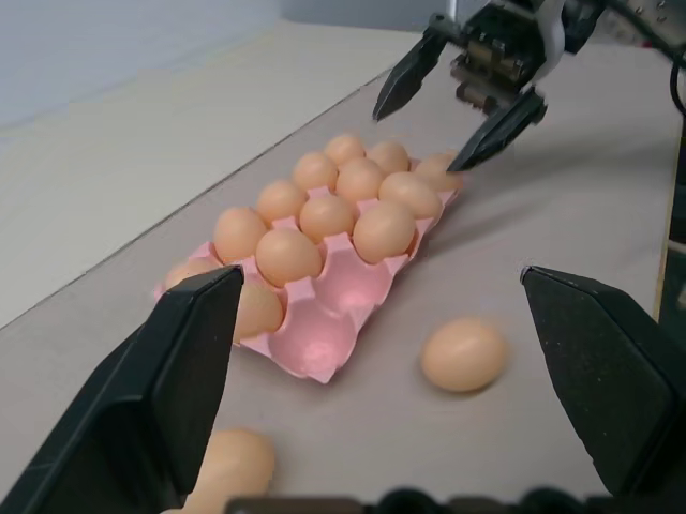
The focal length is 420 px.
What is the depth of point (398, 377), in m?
0.237
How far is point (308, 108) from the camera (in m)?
0.546
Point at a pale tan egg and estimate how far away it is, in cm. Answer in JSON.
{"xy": [465, 352], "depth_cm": 21.0}
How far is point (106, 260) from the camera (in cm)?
33.8
